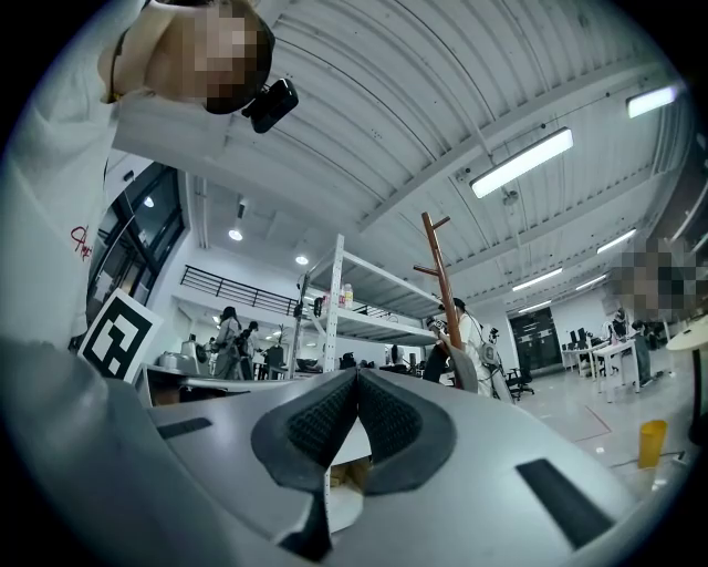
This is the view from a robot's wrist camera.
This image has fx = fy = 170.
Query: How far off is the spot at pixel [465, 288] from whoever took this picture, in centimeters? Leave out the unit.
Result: 373.5
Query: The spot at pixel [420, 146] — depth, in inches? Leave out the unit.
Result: 50.3
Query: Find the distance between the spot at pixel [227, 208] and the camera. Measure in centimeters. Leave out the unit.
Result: 379.2
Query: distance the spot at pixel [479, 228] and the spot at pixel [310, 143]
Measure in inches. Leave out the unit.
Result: 97.0
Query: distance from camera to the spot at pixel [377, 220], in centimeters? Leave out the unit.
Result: 188.7
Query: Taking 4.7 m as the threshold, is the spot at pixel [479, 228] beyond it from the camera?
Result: no
